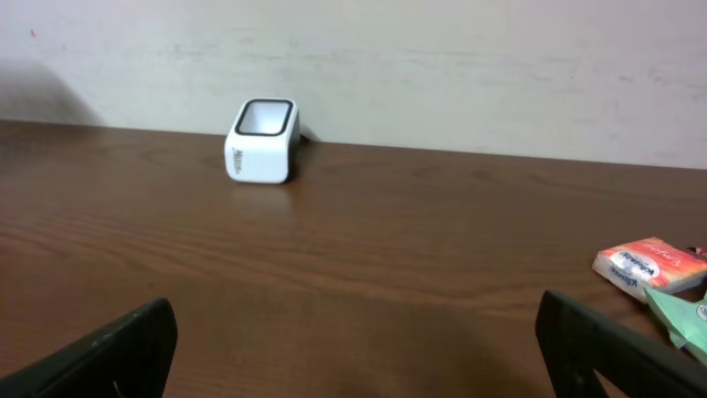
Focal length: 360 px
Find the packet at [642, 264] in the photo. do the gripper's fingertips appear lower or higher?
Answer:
Lower.
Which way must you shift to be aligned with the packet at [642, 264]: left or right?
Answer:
Right.
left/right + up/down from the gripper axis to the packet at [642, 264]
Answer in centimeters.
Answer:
Right: 27.6 cm, down: 12.7 cm.
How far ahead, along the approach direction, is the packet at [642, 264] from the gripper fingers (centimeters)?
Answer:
21.0 cm.
